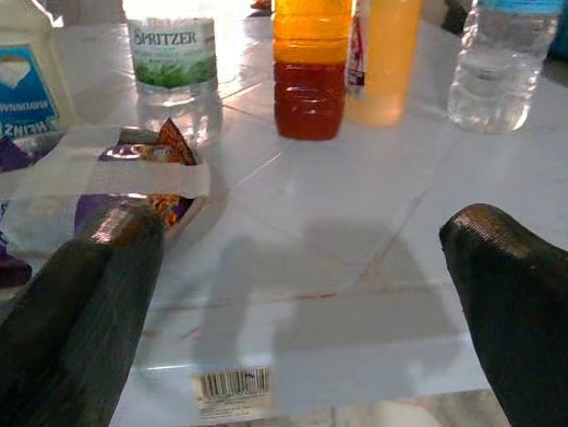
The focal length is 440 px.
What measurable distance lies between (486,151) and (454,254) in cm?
24.8

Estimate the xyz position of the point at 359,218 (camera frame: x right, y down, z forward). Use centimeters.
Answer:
(4.2, 0.3, 24.9)

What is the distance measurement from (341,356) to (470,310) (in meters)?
0.09

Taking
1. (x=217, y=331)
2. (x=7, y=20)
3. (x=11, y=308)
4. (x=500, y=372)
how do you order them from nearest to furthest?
(x=11, y=308)
(x=500, y=372)
(x=217, y=331)
(x=7, y=20)

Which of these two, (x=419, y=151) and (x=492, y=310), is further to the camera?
(x=419, y=151)

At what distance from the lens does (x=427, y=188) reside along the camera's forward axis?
27.6 centimetres

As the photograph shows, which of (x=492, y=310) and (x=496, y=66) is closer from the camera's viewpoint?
(x=492, y=310)

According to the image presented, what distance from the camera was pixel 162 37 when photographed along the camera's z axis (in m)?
0.28

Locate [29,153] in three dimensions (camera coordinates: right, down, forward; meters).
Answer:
(-0.149, -0.035, 0.251)

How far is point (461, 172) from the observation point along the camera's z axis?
295 mm

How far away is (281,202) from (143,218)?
0.584ft

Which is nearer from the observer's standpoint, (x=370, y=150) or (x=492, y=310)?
(x=492, y=310)

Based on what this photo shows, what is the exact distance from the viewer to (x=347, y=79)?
0.35 metres

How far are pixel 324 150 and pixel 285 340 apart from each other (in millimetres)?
176

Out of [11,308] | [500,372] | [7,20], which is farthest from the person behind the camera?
[7,20]

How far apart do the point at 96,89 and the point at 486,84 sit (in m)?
0.36

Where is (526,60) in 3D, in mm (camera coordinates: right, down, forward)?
(180, -114, 330)

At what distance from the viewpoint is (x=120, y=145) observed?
0.25m

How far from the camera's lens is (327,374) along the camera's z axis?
17.4 cm

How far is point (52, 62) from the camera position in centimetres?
29.0

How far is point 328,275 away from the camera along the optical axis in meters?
0.21

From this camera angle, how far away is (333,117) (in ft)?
1.09

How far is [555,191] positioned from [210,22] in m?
0.24
